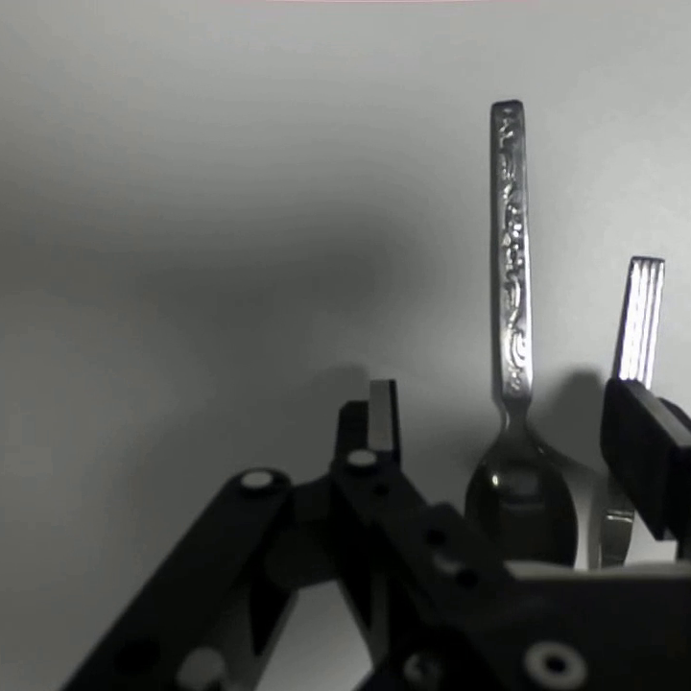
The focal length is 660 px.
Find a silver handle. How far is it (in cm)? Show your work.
Location: (510, 195)
Endpoints: (507, 101), (515, 403)
Span in pixels = √((515 − 507)² + (403 − 101)²) = 302 px
Real span ≈ 7.9 cm
Depth = focal length × real span ÷ span in pixels = 660 × 7.9 ÷ 302 = 17.3 cm
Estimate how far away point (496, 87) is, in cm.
16.9
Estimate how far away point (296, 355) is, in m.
0.18
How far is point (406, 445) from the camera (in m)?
0.18
